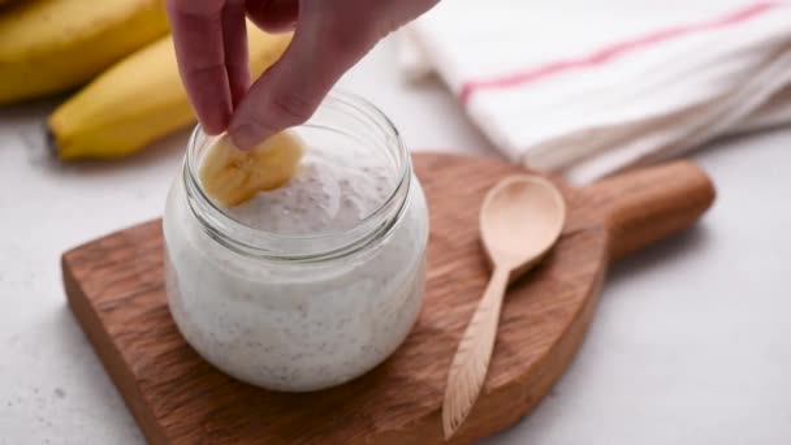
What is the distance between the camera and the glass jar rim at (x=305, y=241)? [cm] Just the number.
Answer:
54.5
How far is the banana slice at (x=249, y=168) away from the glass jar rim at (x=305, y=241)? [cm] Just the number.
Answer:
3.6
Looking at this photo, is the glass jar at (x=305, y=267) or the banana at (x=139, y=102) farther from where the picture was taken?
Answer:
banana
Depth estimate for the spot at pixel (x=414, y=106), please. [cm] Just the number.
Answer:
77.5
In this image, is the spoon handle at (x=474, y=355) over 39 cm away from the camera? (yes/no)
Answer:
yes
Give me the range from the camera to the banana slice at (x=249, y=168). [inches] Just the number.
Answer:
22.0
